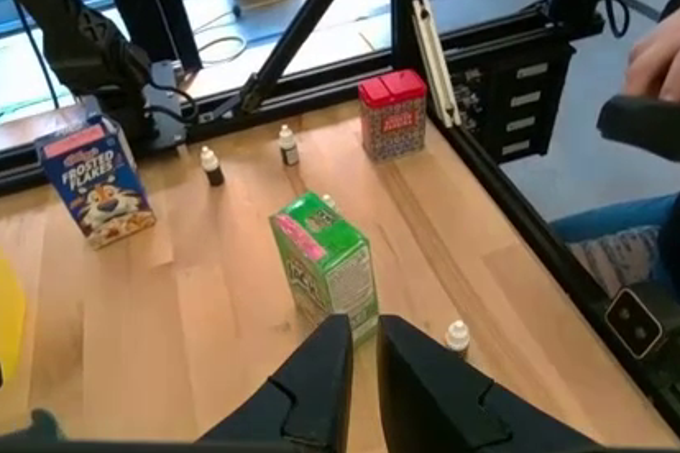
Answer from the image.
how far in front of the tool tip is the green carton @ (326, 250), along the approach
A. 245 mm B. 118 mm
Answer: A. 245 mm
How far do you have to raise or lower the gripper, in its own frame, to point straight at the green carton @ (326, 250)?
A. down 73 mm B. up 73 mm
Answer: A. down 73 mm
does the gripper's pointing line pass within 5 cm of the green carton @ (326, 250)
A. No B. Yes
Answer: A. No
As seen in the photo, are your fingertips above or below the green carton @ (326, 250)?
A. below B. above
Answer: A. below
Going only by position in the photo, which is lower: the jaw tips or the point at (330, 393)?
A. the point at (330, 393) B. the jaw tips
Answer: A. the point at (330, 393)
